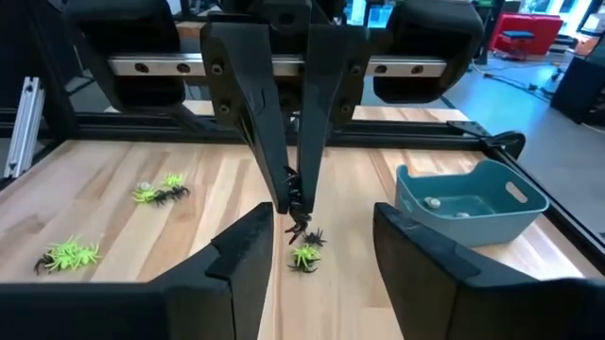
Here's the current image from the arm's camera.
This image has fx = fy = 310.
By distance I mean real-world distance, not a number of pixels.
Input: distance between point <375, 187> and point <198, 308>? Tell me briefly.
Output: My estimate is 41.8 cm.
Input: Say the depth of point <527, 130>. Tell me briefly.
Output: 250.1 cm.
Input: Distance of point <375, 187> from the lens? Tell me briefly.
Output: About 44.2 cm.
Input: How far does the camera sit from point <573, 85>? Tell me briefly.
Output: It's about 267.5 cm away.
Input: please estimate depth for point <198, 308>
Tell me briefly.
Output: Around 4.2 cm.
Input: Estimate depth: point <475, 49>. Tell me briefly.
Output: Its depth is about 15.2 cm.
Input: Which object has the greater depth, point <566, 20> or point <557, 200>? Tell me briefly.
Output: My answer is point <566, 20>.
